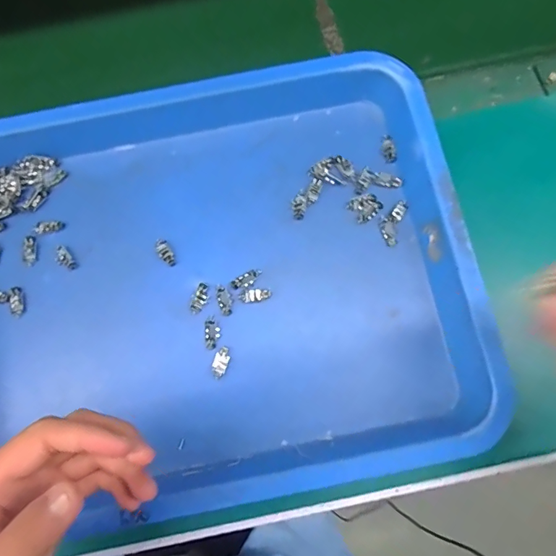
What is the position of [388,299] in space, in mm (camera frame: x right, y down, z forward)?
(95, 19, 383)

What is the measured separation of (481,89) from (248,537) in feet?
1.66

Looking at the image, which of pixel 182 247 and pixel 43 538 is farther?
pixel 182 247

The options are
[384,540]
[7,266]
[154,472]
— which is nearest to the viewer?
[154,472]

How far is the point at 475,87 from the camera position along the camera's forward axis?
17.09 inches

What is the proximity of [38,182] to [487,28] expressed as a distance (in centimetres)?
49.2

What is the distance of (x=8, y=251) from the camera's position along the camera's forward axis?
37.4 centimetres

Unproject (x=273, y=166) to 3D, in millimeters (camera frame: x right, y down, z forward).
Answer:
(-5, -101, 399)

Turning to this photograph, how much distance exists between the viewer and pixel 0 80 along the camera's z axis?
47.3 centimetres

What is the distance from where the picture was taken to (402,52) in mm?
522

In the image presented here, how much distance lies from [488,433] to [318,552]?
26.9cm

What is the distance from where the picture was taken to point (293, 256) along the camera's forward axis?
14.98 inches

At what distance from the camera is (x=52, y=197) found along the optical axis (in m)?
0.39

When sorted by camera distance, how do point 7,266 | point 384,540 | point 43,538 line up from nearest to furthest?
point 43,538
point 7,266
point 384,540

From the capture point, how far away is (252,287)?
0.37m

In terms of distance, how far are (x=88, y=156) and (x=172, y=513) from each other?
314 millimetres

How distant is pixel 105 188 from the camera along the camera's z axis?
15.43 inches

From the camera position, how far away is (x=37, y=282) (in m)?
0.37

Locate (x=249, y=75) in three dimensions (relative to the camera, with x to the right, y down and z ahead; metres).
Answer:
(-0.026, -0.179, 0.393)

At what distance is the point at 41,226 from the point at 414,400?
354 mm

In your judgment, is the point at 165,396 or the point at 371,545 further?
the point at 371,545

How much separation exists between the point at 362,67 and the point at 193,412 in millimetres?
326

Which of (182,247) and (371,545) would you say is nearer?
(182,247)
